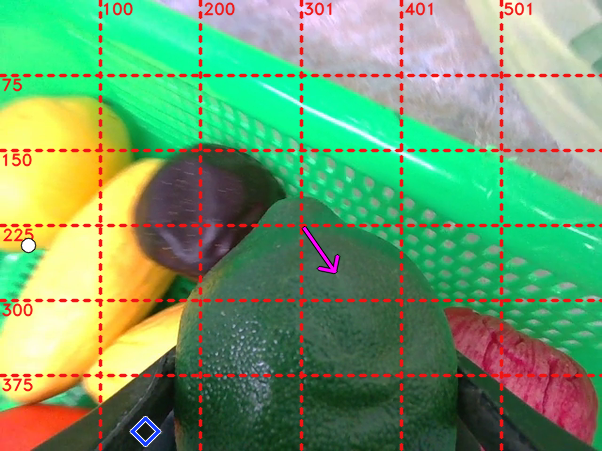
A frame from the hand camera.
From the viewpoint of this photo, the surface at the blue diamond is 6.6 cm away.
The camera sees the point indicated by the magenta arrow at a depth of 7.4 cm.
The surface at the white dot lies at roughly 18.1 cm from the camera.
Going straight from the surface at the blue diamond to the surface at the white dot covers 16.0 cm.
